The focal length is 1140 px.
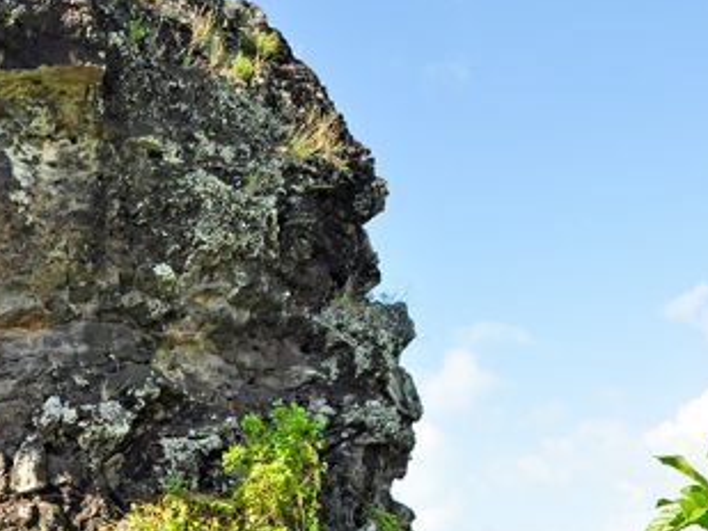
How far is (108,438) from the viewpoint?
29.5 ft

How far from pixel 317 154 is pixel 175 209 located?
1.75 meters

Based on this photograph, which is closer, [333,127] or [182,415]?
[182,415]

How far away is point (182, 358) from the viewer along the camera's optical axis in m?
9.79

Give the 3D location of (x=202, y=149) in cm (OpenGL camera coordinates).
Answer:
(-137, 104, -1028)

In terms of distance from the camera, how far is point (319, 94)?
1175 cm

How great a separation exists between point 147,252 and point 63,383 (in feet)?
4.39

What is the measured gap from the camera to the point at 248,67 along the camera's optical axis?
435 inches

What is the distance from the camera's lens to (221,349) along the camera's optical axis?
9975 millimetres

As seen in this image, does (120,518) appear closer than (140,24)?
Yes

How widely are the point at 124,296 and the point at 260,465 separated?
6.55 feet

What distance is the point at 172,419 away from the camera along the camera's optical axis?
9419 millimetres

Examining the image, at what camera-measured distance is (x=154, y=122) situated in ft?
33.2

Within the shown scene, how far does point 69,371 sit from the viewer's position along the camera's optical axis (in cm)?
921

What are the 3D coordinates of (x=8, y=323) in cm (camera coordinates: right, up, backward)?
(-286, -48, -936)

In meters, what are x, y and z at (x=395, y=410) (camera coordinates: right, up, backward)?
(0.36, -1.30, -10.15)

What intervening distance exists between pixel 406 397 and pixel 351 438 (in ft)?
3.00

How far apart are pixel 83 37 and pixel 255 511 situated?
419 centimetres

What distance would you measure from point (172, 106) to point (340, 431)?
3.29m

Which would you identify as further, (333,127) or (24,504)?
(333,127)

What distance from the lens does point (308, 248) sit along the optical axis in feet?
34.4
